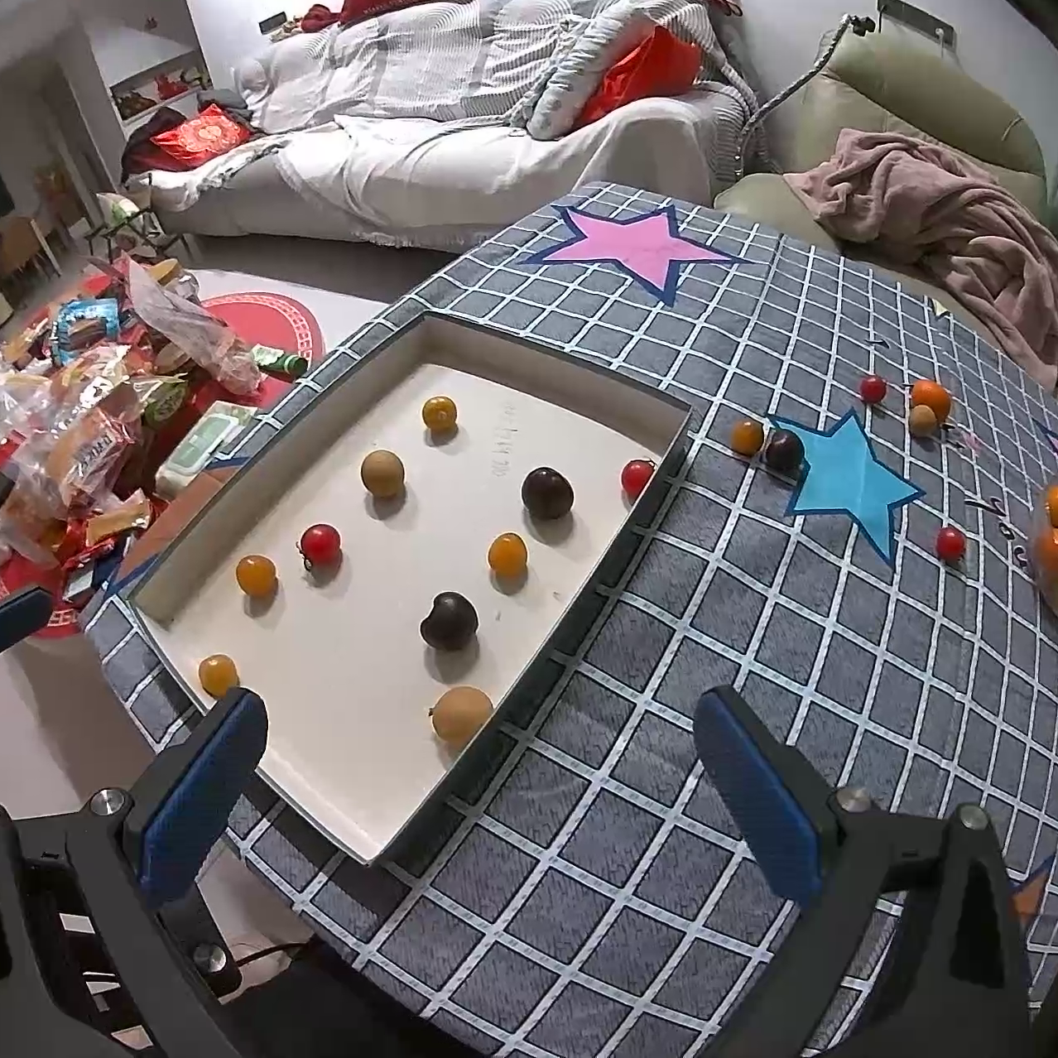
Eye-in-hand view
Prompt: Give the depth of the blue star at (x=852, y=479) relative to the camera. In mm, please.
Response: 271 mm

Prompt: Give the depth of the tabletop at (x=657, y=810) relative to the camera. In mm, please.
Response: 197 mm

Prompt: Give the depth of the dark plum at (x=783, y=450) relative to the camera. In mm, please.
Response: 271 mm

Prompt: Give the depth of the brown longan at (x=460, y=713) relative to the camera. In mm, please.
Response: 210 mm

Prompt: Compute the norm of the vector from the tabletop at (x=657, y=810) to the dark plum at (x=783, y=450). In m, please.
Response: 0.221 m

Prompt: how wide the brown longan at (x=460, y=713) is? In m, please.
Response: 0.028 m

